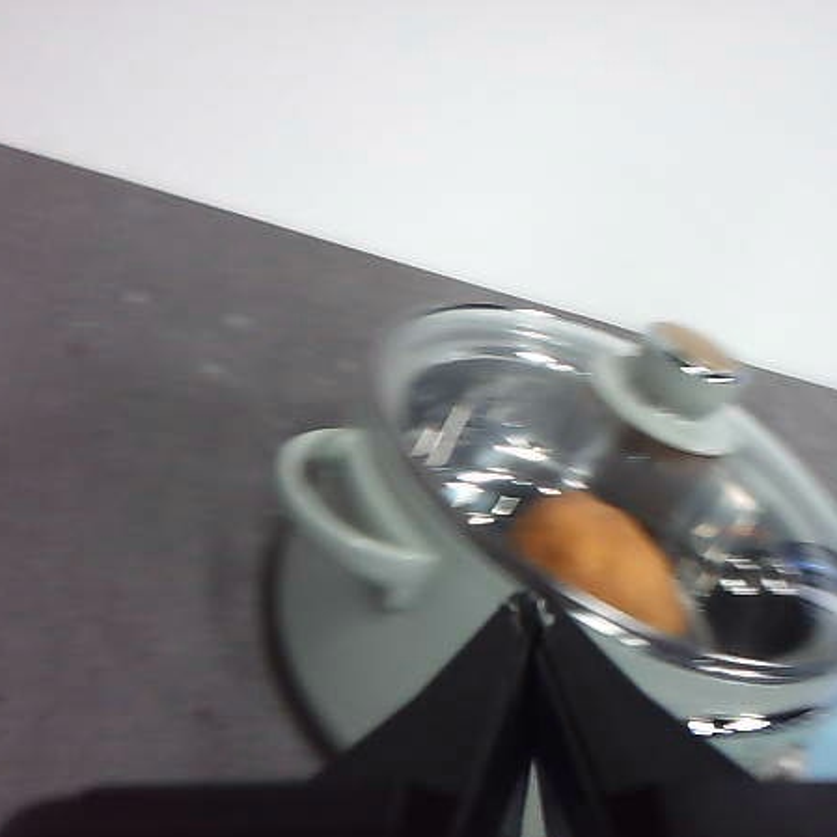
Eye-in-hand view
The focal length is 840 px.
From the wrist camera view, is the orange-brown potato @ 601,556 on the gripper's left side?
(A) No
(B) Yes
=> (A) No
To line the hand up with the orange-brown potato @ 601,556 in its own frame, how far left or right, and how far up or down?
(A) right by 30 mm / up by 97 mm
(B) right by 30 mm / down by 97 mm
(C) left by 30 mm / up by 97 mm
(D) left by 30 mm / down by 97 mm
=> (B) right by 30 mm / down by 97 mm
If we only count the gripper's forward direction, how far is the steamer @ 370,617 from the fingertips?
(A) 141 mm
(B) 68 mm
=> (A) 141 mm
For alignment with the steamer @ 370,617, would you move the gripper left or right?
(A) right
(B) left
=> (B) left
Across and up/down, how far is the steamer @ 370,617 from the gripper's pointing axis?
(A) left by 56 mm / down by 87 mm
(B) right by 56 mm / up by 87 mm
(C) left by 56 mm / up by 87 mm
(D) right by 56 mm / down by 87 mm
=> (A) left by 56 mm / down by 87 mm
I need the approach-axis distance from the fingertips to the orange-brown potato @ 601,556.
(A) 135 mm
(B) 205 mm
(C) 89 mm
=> (B) 205 mm
